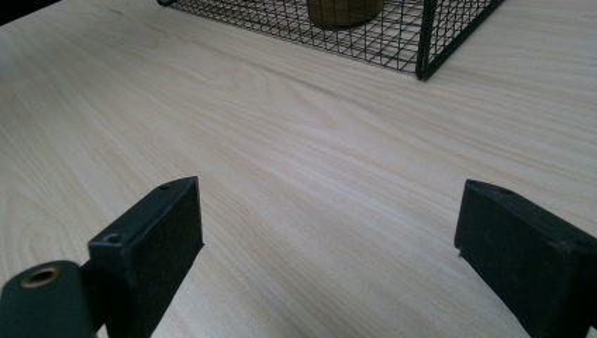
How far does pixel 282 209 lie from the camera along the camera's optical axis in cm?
16.1

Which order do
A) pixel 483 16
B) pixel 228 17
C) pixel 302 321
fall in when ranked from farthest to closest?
pixel 228 17
pixel 483 16
pixel 302 321

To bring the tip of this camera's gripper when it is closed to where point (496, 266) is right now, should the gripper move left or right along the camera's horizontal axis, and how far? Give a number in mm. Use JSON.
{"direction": "right", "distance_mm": 43}

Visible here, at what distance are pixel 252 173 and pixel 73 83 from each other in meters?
0.25

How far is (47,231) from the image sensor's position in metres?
0.18

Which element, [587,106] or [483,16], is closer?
[587,106]

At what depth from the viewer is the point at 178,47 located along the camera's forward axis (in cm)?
31.5

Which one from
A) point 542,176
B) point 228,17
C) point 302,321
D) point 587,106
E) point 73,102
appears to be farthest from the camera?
point 228,17

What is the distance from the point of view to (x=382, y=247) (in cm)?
13.8

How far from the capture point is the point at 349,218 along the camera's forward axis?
0.15 metres

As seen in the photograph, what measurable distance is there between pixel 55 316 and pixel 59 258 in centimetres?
15.3

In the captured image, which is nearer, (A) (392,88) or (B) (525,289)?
(B) (525,289)

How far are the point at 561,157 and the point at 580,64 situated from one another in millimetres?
86

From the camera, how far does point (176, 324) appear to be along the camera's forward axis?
0.13 meters

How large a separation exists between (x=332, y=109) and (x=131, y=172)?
0.14 m

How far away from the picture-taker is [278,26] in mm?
299

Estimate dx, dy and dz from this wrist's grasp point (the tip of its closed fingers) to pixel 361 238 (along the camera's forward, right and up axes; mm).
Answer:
(30, 21, -26)

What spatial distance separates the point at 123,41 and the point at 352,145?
31.8cm

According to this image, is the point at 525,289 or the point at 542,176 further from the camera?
the point at 542,176

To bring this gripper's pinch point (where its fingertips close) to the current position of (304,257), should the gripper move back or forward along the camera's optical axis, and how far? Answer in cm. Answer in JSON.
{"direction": "forward", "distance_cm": 2.9}

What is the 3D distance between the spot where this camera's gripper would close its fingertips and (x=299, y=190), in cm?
5.6

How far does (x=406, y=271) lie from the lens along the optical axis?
129 mm

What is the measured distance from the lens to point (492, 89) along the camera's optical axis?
0.19 metres

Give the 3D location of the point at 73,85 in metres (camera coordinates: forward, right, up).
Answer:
(0.300, -0.222, 0.083)

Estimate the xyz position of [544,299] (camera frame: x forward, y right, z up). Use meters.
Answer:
(0.065, 0.053, -0.028)

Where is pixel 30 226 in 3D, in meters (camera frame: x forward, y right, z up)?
(0.186, -0.164, -0.035)

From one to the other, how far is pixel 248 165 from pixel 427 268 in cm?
11.2
